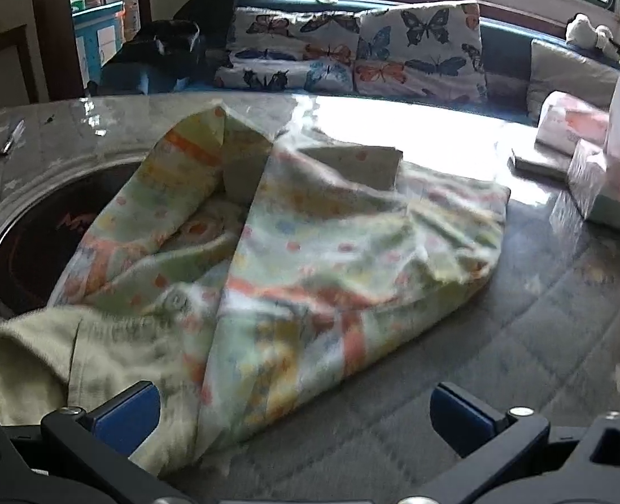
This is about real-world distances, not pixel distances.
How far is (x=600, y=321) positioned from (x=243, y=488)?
279 mm

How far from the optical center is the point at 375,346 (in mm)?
229

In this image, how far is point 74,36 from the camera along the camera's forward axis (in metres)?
2.266

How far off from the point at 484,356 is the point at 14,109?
878 millimetres

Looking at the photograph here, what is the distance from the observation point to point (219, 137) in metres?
0.327

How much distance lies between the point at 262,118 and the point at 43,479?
52.6 cm

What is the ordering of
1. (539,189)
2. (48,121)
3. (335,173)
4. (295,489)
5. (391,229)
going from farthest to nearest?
(48,121)
(539,189)
(335,173)
(391,229)
(295,489)

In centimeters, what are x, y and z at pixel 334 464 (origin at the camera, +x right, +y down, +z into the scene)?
(1.3, 10.3, 18.6)

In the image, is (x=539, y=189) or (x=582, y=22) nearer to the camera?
(x=539, y=189)

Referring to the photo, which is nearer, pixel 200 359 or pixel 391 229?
pixel 200 359

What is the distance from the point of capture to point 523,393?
218 millimetres

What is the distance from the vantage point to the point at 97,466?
0.061 m

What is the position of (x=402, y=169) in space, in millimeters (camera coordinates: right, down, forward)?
(96, -86, 423)

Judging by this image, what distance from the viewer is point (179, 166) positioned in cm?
32.5

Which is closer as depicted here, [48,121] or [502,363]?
[502,363]

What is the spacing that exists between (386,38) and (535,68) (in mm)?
718

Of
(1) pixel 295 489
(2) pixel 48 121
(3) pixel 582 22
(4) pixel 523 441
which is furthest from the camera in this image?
(3) pixel 582 22

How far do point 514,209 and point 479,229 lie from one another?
68 mm

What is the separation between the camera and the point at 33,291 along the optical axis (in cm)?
26.9

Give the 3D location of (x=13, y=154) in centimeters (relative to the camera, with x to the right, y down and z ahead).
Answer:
(-42.2, -15.0, 48.1)

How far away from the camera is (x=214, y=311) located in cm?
24.3

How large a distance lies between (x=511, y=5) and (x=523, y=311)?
2634 mm

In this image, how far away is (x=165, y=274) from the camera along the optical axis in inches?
10.01
